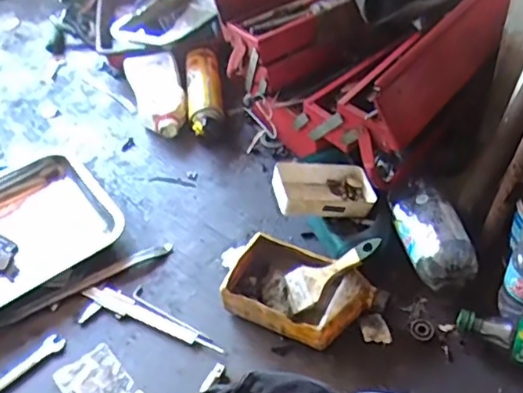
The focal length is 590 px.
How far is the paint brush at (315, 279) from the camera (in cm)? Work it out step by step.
Edges: (285, 289), (381, 241)
Physical size across the line of sight ≈ 15.0 cm
Size in pixels = √((381 - 285)² + (289 - 241)²) = 107 px
Depth = focal length · physical size / size in pixels = 590 · 15.0 / 107 = 82.7 cm
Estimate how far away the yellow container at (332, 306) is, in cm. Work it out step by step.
Edges: (239, 255), (370, 309)
Physical size across the line of sight ≈ 19.9 cm
Size in pixels = √((370 - 239)² + (309 - 255)²) = 142 px
Depth = focal length · physical size / size in pixels = 590 · 19.9 / 142 = 82.7 cm
